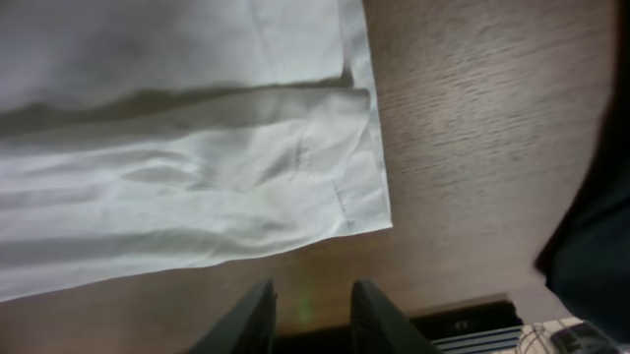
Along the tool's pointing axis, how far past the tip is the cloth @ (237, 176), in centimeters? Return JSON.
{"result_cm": 6.8}
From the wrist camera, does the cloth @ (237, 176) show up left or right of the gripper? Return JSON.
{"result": "left"}
